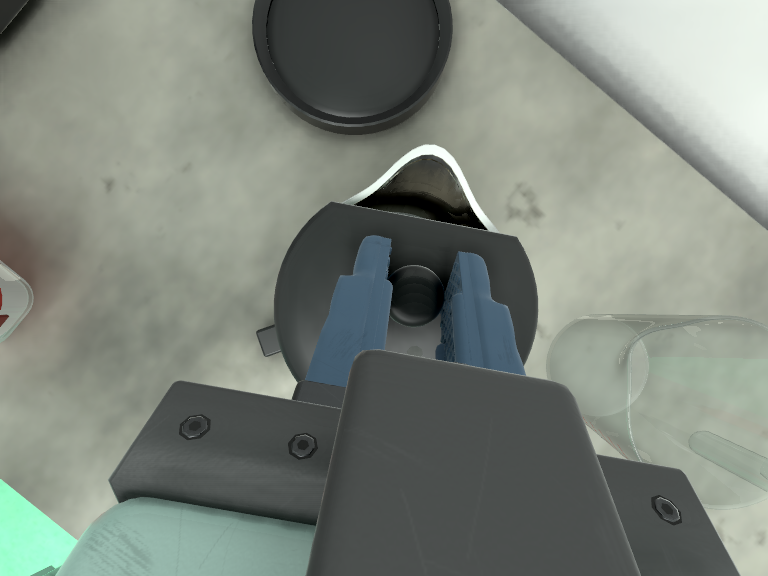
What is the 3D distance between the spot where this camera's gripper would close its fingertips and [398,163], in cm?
6.6

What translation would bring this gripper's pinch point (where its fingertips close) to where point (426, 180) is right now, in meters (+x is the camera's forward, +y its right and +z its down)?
(0.054, 0.009, -0.051)

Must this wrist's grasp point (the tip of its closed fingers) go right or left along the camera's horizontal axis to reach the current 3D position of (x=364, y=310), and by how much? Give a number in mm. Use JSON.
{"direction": "left", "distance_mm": 18}

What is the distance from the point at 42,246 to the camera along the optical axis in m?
0.386

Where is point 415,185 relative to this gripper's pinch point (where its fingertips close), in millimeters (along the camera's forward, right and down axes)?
(59, 4, -50)

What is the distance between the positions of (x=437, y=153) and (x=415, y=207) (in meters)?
0.099

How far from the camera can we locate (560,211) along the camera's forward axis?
0.393 meters

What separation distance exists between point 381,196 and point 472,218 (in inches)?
1.96

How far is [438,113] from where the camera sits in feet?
1.280

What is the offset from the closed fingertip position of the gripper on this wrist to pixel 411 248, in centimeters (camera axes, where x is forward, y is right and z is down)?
(1.2, -0.1, -1.2)

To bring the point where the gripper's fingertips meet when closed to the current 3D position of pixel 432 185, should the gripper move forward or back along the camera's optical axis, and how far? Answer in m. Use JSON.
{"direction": "forward", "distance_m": 0.056}

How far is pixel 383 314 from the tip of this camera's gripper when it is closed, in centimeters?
4.8

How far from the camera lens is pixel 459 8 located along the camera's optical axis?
0.389 metres

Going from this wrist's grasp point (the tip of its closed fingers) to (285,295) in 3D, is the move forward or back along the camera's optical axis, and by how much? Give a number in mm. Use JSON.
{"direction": "forward", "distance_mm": 19}

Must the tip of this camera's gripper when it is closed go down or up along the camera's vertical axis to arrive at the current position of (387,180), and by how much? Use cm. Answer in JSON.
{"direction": "up", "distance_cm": 4.7}

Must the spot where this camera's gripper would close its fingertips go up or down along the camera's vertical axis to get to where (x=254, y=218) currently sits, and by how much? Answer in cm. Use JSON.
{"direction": "up", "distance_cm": 6.1}

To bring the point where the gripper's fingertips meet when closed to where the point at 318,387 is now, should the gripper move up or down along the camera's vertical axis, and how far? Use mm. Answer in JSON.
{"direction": "down", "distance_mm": 26}

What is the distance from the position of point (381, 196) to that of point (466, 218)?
4.8 cm

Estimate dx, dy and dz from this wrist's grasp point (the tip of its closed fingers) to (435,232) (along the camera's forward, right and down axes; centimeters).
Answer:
(1.3, 0.9, -1.8)

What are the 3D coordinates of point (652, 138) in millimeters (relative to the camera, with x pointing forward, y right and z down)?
(393, 260, -145)
